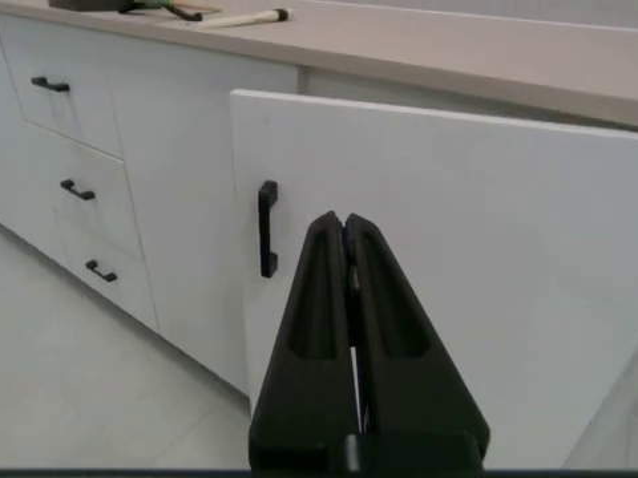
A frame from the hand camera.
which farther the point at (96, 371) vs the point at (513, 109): the point at (96, 371)
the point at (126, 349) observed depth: 1.083 m
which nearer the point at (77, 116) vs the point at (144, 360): the point at (77, 116)
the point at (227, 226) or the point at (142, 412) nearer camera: the point at (227, 226)
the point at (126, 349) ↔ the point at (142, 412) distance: 0.198 m
